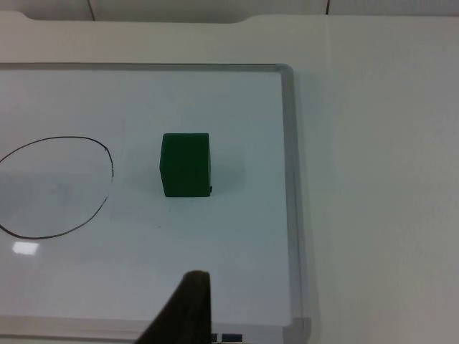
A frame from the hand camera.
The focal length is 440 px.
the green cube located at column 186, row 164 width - 5.0 centimetres
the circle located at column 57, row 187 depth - 48.5 centimetres
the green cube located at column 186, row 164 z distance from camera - 43.0 centimetres
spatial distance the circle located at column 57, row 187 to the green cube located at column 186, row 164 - 15.8 centimetres
